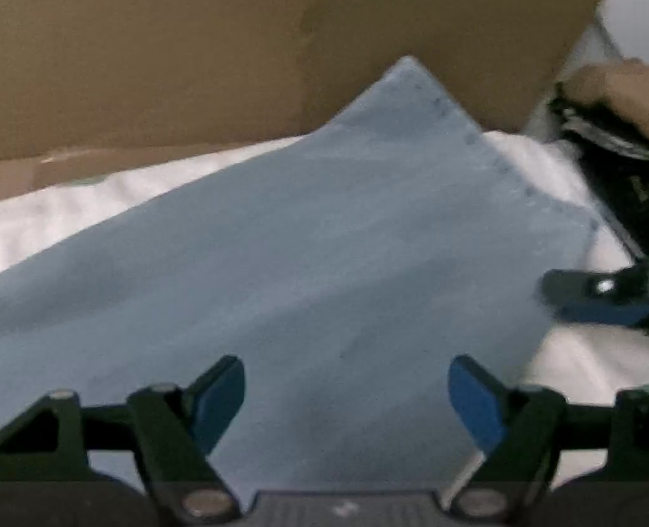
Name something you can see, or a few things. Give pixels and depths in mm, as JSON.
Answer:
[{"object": "light blue denim trouser leg", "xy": [286, 239], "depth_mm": 256}]

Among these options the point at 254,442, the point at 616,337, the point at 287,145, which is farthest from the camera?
the point at 287,145

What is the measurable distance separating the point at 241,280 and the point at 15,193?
0.642 feet

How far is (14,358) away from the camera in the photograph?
0.189 metres

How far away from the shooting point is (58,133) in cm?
31.3

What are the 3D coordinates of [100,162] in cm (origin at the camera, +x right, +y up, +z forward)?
(-16.5, 7.2, 31.2)

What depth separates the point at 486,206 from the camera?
292 mm

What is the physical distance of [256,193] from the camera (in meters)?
0.275

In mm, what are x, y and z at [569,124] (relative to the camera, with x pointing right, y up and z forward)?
(201, 114, 338)

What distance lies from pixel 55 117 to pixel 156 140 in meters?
0.086

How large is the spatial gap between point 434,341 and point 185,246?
0.452 ft

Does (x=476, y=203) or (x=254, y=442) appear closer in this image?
(x=254, y=442)

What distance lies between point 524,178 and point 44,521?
0.339 metres

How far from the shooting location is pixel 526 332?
0.772 feet

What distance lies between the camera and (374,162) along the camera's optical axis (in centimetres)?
30.4

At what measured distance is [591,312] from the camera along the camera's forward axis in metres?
0.223

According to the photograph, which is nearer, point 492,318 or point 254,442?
point 254,442

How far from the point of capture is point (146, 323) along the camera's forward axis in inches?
8.36
